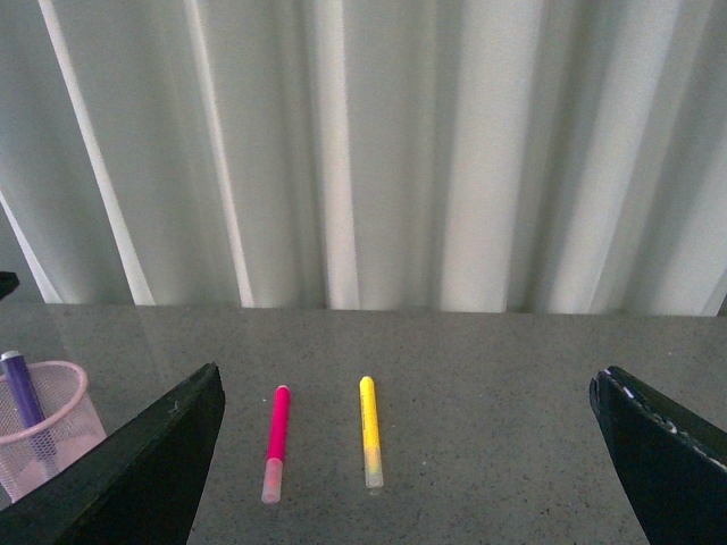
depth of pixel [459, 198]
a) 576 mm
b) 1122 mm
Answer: a) 576 mm
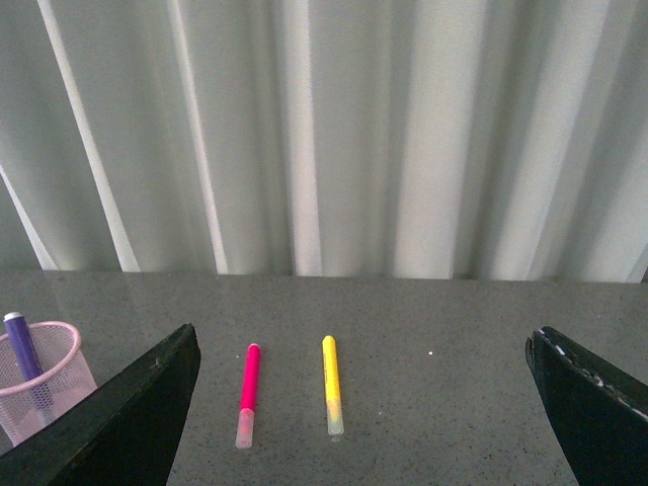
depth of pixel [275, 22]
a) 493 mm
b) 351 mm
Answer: a) 493 mm
